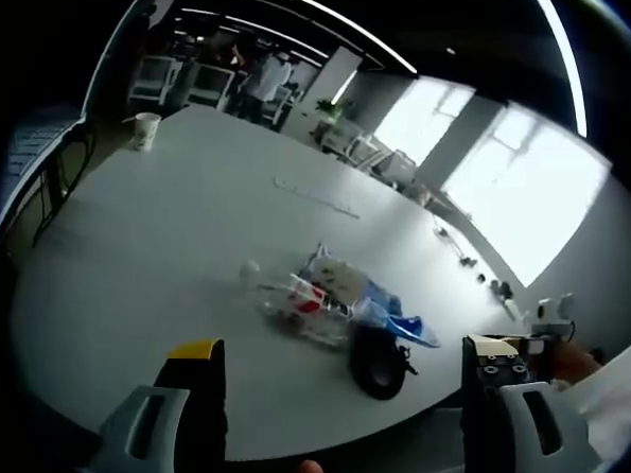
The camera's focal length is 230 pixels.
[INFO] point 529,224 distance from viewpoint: 5.1 feet.
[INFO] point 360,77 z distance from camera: 16.1 feet.
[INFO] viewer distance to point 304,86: 15.6 feet.
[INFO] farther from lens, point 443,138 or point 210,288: Point 443,138.
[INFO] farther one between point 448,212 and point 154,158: Point 448,212.
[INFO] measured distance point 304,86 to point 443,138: 12.1 feet.
